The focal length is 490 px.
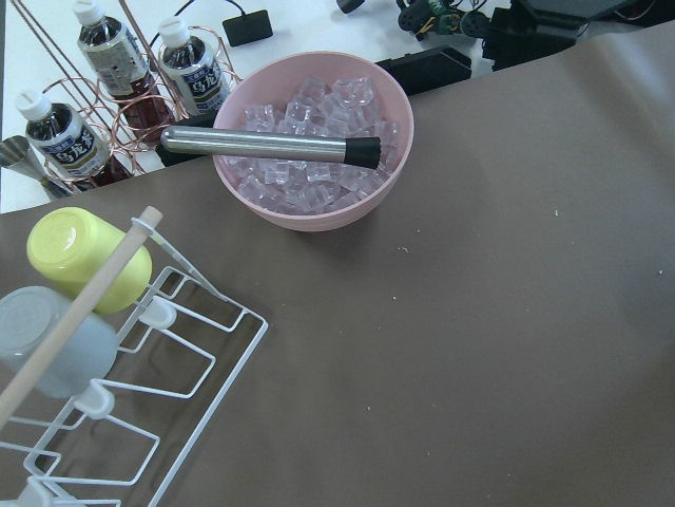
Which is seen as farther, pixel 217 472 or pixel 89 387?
pixel 217 472

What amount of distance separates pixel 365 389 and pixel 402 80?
13.61 inches

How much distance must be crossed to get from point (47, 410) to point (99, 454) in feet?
0.226

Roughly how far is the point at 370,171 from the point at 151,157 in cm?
30.3

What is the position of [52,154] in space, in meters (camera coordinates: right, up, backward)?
(-0.290, 0.103, -0.496)

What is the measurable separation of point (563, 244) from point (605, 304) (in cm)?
6.9

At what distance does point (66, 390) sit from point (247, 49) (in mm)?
552

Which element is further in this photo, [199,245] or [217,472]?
[199,245]

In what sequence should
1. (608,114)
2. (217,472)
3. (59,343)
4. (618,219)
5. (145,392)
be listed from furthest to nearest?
1. (608,114)
2. (618,219)
3. (145,392)
4. (217,472)
5. (59,343)

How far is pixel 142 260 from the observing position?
359 mm

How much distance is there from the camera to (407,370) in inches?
17.68

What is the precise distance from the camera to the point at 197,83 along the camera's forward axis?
52.0 cm

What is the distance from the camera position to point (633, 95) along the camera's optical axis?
55.1 centimetres

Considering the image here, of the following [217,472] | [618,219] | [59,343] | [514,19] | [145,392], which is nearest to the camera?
[59,343]

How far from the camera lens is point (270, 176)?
0.483 metres

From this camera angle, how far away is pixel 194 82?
0.518 meters

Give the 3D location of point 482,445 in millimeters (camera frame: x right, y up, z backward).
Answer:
(124, -162, -420)

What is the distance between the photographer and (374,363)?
453mm

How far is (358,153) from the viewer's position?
0.438 metres

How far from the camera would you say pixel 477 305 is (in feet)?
1.536

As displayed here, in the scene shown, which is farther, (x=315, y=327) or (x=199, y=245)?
(x=199, y=245)

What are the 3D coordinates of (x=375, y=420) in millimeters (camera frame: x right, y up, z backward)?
(34, -145, -434)

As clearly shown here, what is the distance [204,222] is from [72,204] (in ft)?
0.529
